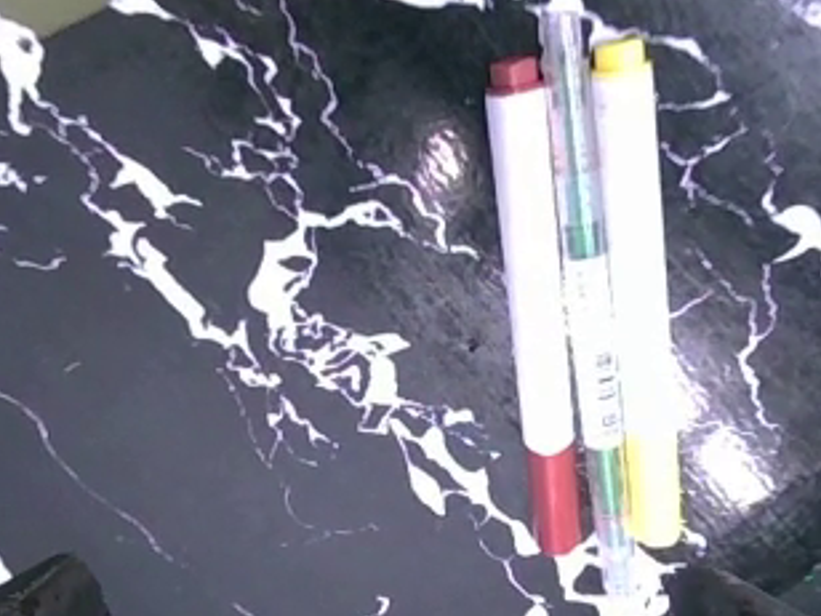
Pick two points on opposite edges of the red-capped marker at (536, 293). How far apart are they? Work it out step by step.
Physical size: about 12.3 cm
Opposite edges: (511, 61), (565, 554)
Size in pixels = sqrt((565 - 511)^2 + (554 - 61)^2) = 496 px
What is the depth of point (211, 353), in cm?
27.3
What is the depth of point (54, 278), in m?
0.270
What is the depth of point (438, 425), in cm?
27.2
